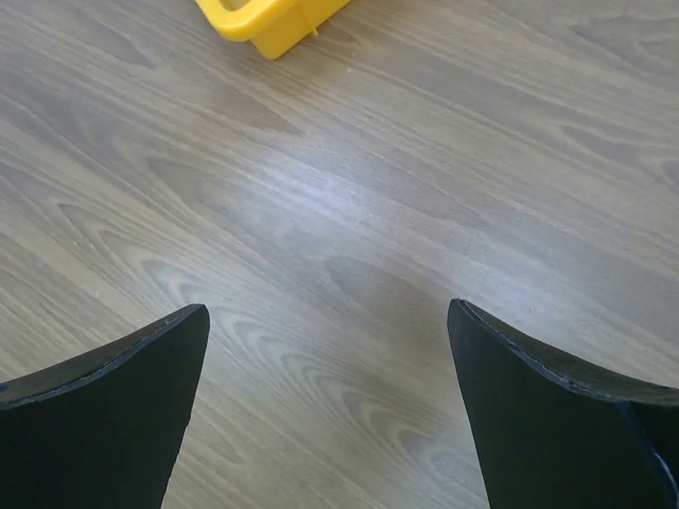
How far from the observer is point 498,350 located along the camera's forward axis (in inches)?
4.04

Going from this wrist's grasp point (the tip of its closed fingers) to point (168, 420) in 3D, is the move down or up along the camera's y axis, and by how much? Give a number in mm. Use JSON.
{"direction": "down", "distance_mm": 26}

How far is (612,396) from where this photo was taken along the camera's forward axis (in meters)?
0.07

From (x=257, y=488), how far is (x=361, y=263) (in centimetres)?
16.2

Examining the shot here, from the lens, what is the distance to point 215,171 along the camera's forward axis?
298mm

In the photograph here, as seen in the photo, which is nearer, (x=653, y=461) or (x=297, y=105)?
(x=653, y=461)

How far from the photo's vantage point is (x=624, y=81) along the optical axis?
244 mm

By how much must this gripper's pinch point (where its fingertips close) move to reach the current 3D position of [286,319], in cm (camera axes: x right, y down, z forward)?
(-3.1, 2.2, 12.8)

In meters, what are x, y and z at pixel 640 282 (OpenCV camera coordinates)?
(0.168, 0.014, 0.234)

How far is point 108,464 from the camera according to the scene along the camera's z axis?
86 mm

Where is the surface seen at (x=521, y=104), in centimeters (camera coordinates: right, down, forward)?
(11.0, -9.4, 25.6)

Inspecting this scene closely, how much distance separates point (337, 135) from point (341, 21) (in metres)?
0.08

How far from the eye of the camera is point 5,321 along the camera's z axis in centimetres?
32.8

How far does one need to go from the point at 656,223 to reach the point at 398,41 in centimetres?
19.2

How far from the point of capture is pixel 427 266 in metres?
0.26

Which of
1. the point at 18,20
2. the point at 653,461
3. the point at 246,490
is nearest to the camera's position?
the point at 653,461

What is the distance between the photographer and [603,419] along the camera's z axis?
61mm

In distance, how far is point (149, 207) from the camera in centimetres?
30.8

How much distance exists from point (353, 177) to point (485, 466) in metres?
0.20

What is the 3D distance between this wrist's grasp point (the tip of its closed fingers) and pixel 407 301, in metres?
0.12

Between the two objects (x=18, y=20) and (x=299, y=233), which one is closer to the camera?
(x=299, y=233)

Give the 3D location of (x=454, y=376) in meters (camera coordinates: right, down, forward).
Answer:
(0.068, 0.072, 0.252)

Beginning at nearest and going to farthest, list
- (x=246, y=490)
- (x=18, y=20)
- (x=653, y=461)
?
(x=653, y=461) < (x=246, y=490) < (x=18, y=20)

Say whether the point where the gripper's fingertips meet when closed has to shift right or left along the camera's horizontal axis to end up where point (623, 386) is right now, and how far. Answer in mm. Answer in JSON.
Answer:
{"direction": "right", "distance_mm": 55}

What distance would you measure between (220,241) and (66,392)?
8.85 inches

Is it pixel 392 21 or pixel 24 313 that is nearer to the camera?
pixel 392 21

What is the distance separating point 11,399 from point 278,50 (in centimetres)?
27.0
